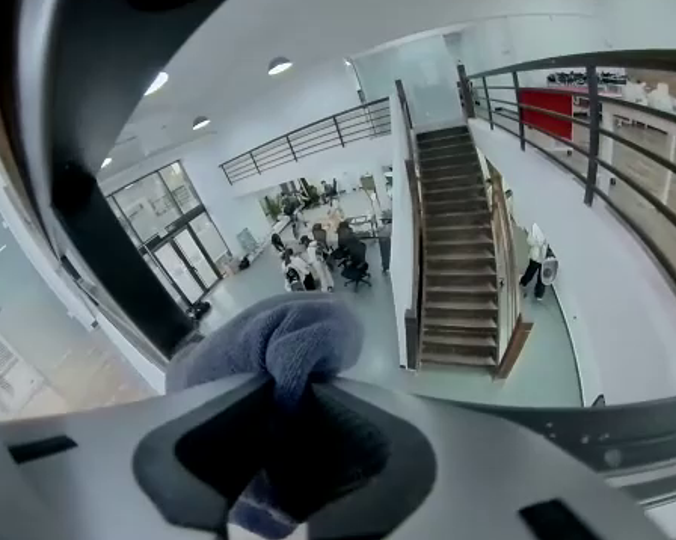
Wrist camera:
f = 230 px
The spot at (180, 231) sits 6.25m from the camera.
Between the spot at (189, 281) and the spot at (125, 151), the one that lies farther from the camera is the spot at (189, 281).
The scene depth at the spot at (335, 260) is 6.10m.
